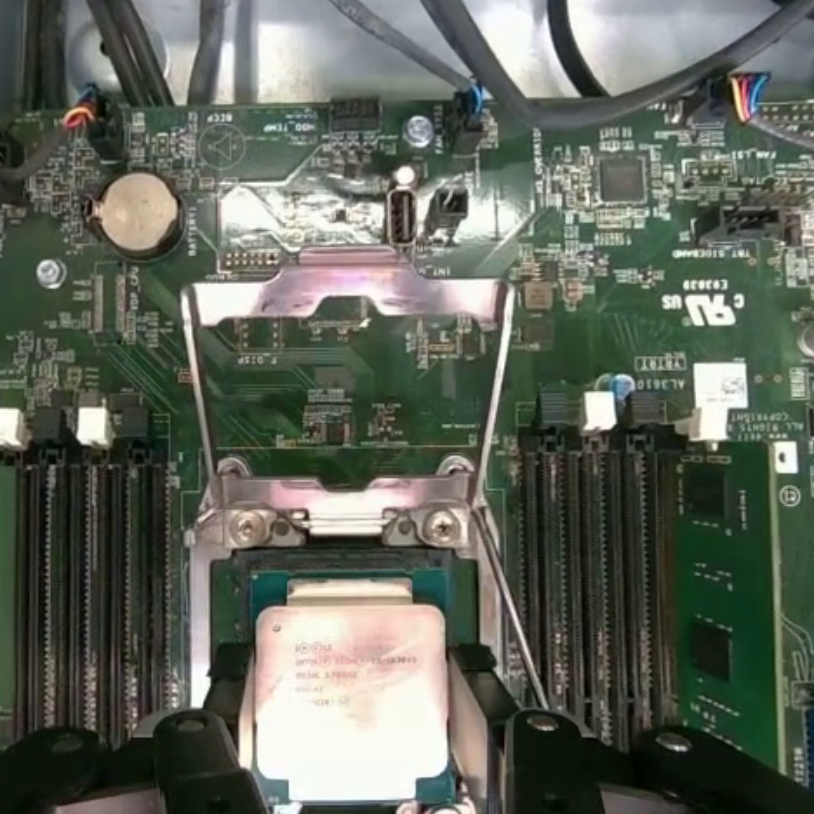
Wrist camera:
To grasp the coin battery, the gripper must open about 22 mm.
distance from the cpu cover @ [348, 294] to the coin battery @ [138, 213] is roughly 56 mm
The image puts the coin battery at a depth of 172 mm.
